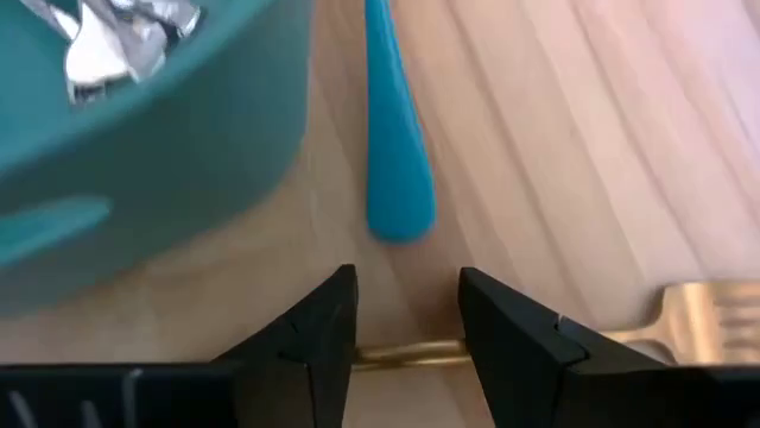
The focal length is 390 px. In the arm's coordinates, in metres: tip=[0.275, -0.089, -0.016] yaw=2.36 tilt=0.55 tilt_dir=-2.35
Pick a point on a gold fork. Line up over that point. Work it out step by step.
Gold fork: at (697, 315)
Spot straight below the gripper: (414, 282)
Offset right in the picture ≈ 0.077 m
Offset up in the picture ≈ -0.009 m
Picture right, in the arm's axes = (cos(yaw), sin(yaw)) = (cos(2.36), sin(2.36)) = (-0.710, 0.704)
Picture up, in the arm's axes = (-sin(yaw), cos(yaw)) = (-0.704, -0.710)
Move = offset right × picture right + offset up × picture up = 0.077 × (-0.710, 0.704) + (-0.009) × (-0.704, -0.710) = (-0.048, 0.061) m
New position = tip + move = (0.275, -0.089) + (-0.048, 0.061) = (0.227, -0.028) m
Length of the move = √((-0.048)² + 0.061²) = 0.078 m
Lined up before moving (within 0.02 m)? 0.078 ≥ 0.02, so no
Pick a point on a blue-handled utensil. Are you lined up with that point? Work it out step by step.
Blue-handled utensil: at (392, 155)
Spot straight below the gripper: (414, 282)
Offset right in the picture ≈ -0.006 m
Offset up in the picture ≈ 0.035 m
Picture right, in the arm's axes = (cos(yaw), sin(yaw)) = (cos(2.36), sin(2.36)) = (-0.710, 0.704)
Picture up, in the arm's axes = (-sin(yaw), cos(yaw)) = (-0.704, -0.710)
Move = offset right × picture right + offset up × picture up = -0.006 × (-0.710, 0.704) + 0.035 × (-0.704, -0.710) = (-0.020, -0.029) m
New position = tip + move = (0.275, -0.089) + (-0.020, -0.029) = (0.255, -0.118) m
Length of the move = √((-0.020)² + (-0.029)²) = 0.035 m
Lined up (within 0.02 m)? 0.035 ≥ 0.02, so no
